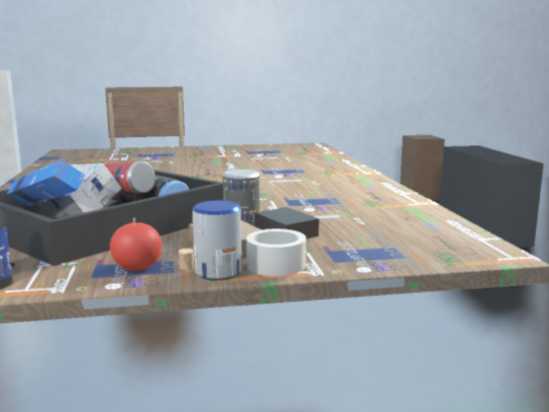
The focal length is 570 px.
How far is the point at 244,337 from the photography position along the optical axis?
211.6cm

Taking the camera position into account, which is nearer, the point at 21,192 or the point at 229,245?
the point at 229,245

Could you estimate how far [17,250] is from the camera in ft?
3.36

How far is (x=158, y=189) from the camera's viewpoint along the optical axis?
1.17 m

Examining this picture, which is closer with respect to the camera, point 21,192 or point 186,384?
point 21,192

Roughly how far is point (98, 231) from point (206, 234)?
245mm

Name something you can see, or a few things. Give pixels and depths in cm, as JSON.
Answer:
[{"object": "cylinder", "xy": [186, 259], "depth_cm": 92.3}, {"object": "can", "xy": [242, 192], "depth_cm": 112.3}]

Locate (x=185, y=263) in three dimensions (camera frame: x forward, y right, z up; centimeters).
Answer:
(92.5, -14.4, -9.2)

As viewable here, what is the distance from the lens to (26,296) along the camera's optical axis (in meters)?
0.82

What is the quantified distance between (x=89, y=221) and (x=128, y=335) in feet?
4.14

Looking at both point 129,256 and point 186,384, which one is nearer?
point 129,256

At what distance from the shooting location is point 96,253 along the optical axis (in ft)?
3.29

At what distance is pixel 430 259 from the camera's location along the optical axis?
97.4 cm

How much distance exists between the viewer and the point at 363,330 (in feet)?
7.11

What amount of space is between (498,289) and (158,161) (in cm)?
160.7

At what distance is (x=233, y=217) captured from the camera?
2.844ft

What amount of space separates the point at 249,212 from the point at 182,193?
0.14 metres

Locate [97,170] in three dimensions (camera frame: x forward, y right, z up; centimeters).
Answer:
(108.9, -33.5, 6.8)
